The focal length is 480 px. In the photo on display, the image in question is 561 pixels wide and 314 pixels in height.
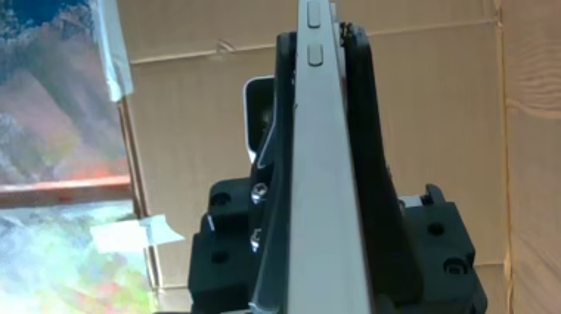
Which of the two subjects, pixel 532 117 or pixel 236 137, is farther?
pixel 236 137

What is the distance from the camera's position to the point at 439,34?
69.3 centimetres

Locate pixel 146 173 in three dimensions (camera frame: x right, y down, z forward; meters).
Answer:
(-0.215, 0.027, 0.806)

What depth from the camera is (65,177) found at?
0.83 metres

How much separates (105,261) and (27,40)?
0.38m

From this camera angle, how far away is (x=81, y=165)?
0.82 meters

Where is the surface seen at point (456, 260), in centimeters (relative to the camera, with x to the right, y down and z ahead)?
(6.4, 3.7, 16.6)

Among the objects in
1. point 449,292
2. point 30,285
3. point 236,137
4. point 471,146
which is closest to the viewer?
point 449,292

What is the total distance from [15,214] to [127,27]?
1.247 ft

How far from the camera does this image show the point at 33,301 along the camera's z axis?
34.89 inches

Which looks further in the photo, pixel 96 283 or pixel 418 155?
pixel 96 283

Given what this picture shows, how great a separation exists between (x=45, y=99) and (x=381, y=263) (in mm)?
801

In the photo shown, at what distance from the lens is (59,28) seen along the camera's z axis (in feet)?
2.60

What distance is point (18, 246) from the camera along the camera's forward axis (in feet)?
2.86

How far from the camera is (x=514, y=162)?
0.66 meters

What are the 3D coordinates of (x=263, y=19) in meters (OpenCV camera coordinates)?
(-0.024, -0.208, 0.734)

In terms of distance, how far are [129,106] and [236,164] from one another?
196 mm

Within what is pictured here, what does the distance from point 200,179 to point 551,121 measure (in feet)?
1.71

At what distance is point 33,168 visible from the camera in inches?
33.07

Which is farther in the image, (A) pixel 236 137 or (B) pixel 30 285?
(B) pixel 30 285

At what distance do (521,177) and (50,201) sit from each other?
74.9 centimetres

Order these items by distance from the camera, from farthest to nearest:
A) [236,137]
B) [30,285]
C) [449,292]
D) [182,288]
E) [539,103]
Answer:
[30,285]
[182,288]
[236,137]
[539,103]
[449,292]

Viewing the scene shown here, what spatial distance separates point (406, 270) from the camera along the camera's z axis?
0.455ft
